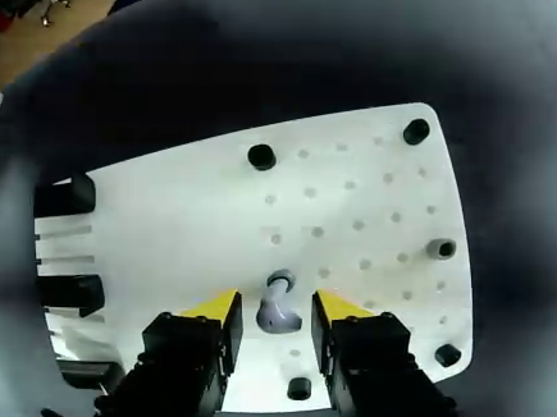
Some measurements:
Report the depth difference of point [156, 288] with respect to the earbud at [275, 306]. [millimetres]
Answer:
Along the optical axis, point [156, 288] lies beyond the earbud at [275, 306] by 38 mm.
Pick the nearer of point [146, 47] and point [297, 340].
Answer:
From the camera's viewpoint, the closer of point [146, 47] and point [297, 340] is point [297, 340].
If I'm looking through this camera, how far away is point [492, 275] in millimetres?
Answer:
Along the camera's viewing axis, point [492, 275] is 119 mm out.
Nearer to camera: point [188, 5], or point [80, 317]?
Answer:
From the camera's viewpoint, the closer of point [188, 5] and point [80, 317] is point [80, 317].
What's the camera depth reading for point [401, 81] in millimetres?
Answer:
Judging by eye, point [401, 81] is 138 mm from the camera.
